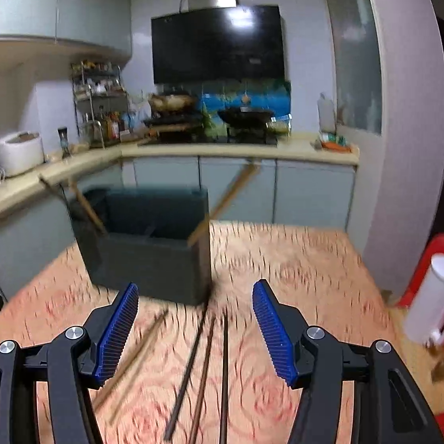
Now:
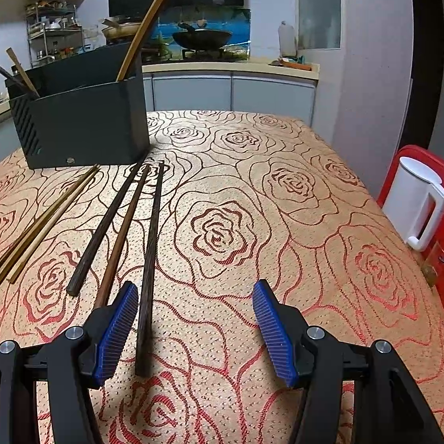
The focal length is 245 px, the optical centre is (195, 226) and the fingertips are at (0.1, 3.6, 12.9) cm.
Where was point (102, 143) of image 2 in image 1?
[169, 284]
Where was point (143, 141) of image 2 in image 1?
[207, 283]
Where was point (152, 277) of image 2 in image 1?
[226, 432]
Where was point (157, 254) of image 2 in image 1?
[228, 413]
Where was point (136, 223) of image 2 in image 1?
[210, 383]
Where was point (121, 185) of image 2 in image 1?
[192, 337]
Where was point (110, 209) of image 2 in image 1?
[187, 367]
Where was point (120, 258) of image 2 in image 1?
[201, 415]
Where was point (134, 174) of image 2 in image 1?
[201, 324]
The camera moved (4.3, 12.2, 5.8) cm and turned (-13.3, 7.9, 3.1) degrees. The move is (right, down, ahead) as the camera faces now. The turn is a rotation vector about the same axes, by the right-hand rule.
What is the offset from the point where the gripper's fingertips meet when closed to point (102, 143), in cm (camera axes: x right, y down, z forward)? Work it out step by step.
In image 1: (169, 284)
Lens distortion: too large to triangulate
Estimated depth ≈ 29.4 cm
Right of the camera ≈ -12.2 cm
Down from the camera ≈ -10.9 cm
Offset = (right, down, depth) - fingertips = (-12.2, -10.9, 29.4) - (0.1, 3.6, 12.9) = (-12.3, -14.5, 16.5) cm
Would the fingertips close on that exact spot? no
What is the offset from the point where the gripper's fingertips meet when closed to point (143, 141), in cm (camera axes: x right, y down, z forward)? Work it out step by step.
In image 1: (207, 283)
Lens distortion: too large to triangulate
Estimated depth ≈ 32.7 cm
Right of the camera ≈ -7.4 cm
Down from the camera ≈ -12.0 cm
Offset = (right, down, depth) - fingertips = (-7.4, -12.0, 32.7) - (0.1, 3.6, 12.9) = (-7.5, -15.6, 19.8) cm
Would the fingertips close on that exact spot? no
